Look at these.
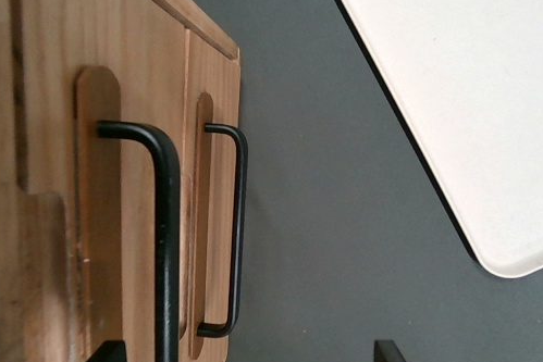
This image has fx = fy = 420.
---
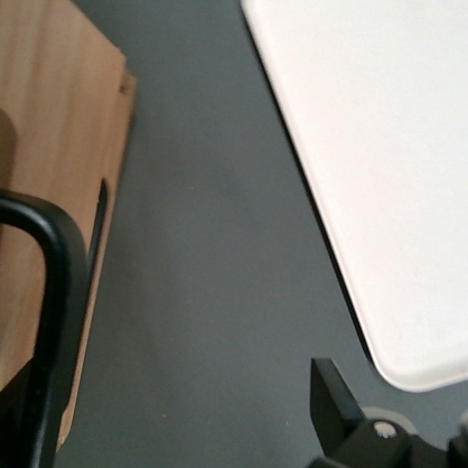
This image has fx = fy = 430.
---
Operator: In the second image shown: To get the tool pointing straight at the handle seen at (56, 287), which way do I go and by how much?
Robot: left: 2.8 cm, then up: 4.2 cm
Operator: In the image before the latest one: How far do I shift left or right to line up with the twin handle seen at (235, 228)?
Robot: left: 2.0 cm
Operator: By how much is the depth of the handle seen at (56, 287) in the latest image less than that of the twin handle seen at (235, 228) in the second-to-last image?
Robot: 22.6 cm
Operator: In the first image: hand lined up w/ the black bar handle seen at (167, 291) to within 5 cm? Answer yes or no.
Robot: yes
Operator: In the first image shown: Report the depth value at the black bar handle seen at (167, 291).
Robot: ~17.0 cm
